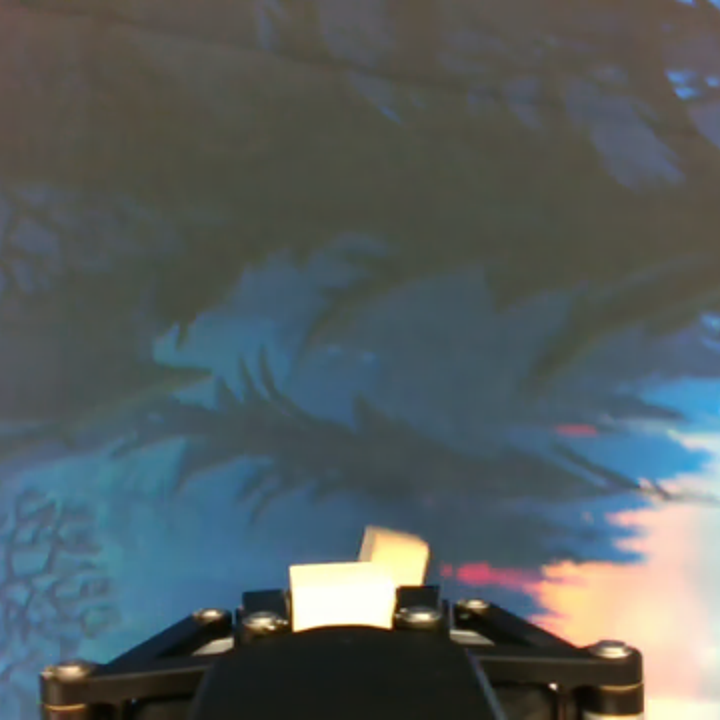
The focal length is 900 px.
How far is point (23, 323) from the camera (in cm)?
31.4
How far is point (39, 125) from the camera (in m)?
0.31
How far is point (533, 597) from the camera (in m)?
0.34
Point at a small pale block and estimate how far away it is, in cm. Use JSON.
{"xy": [395, 549], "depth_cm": 31.5}
